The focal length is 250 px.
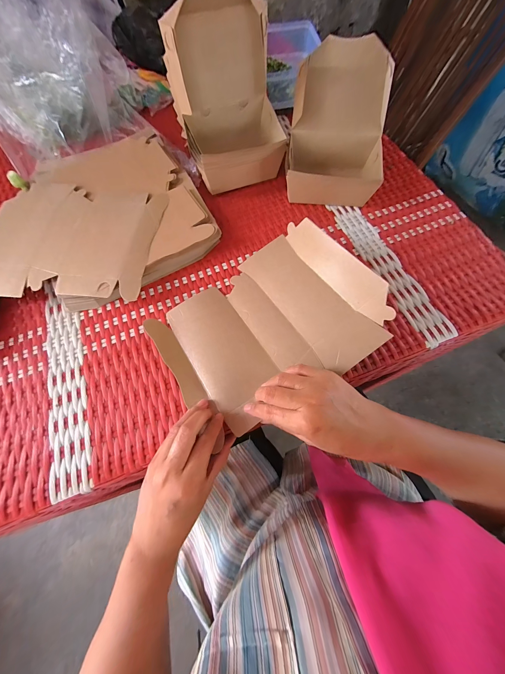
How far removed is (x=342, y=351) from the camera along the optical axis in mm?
298

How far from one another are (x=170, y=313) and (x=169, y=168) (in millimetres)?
269

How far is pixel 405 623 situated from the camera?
0.164 m

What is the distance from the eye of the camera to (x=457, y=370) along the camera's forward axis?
1029mm

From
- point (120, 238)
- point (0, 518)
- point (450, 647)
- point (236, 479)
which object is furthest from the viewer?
point (236, 479)

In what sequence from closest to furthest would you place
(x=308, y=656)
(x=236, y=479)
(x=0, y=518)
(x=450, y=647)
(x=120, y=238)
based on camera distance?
(x=450, y=647) → (x=308, y=656) → (x=0, y=518) → (x=120, y=238) → (x=236, y=479)

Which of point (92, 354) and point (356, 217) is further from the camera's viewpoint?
point (356, 217)

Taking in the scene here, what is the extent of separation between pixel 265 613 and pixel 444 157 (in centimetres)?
186.4

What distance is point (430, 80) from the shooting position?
809 mm

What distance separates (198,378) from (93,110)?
23.82 inches

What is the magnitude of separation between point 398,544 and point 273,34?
902 mm

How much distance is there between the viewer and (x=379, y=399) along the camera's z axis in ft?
3.330

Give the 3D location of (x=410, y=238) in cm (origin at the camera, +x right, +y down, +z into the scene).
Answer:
(24.6, -15.4, 38.5)

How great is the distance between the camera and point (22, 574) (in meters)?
0.843

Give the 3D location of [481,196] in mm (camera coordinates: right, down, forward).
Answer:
(1144, -697, 1226)

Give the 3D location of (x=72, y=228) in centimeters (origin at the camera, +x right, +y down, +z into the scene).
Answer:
(-28.7, -17.3, 39.3)

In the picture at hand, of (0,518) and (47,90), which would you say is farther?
(47,90)

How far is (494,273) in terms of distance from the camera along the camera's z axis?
35.1cm

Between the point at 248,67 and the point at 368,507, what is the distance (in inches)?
23.48

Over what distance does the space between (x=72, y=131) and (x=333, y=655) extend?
2.689 feet

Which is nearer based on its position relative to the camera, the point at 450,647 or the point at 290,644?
the point at 450,647

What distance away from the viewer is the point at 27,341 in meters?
0.346

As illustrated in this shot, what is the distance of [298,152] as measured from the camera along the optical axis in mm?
416
